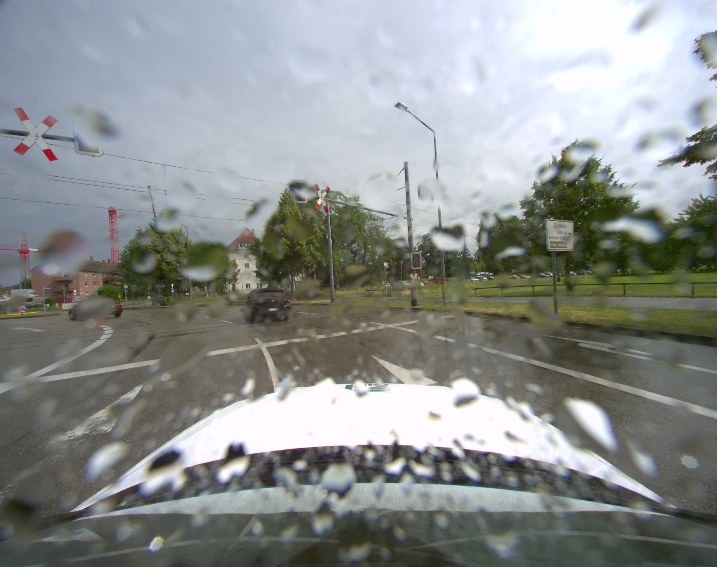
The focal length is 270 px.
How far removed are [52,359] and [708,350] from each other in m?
14.1

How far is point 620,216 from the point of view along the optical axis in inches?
633

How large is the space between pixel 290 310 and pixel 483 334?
26.3 ft

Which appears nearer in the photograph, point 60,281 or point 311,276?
point 311,276

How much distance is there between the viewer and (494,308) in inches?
461

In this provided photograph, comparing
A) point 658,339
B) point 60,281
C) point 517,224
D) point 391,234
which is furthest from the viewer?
point 60,281

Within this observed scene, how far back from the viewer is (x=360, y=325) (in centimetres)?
1005

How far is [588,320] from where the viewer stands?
26.1 feet

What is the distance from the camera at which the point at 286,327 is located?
11.7 meters

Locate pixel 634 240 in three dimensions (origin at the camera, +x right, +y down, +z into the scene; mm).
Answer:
(39060, -5888, 38667)

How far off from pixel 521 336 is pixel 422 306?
28.2 ft

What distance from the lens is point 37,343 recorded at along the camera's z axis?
9.36 meters

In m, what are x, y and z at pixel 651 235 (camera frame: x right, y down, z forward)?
(40.56, -6.48, 37.76)

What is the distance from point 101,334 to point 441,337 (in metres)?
12.6

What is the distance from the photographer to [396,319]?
10852 mm

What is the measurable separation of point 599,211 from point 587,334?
1350cm

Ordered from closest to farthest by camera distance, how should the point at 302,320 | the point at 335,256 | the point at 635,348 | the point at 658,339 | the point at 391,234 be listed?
the point at 635,348 < the point at 658,339 < the point at 302,320 < the point at 335,256 < the point at 391,234

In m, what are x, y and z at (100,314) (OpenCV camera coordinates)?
(-17.60, 2.12, 17.95)

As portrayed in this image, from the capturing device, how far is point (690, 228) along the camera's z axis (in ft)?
104

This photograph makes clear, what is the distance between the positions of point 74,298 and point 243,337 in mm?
92634

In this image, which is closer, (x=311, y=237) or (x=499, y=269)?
(x=311, y=237)

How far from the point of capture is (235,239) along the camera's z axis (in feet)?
241

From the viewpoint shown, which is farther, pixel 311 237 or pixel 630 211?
pixel 311 237
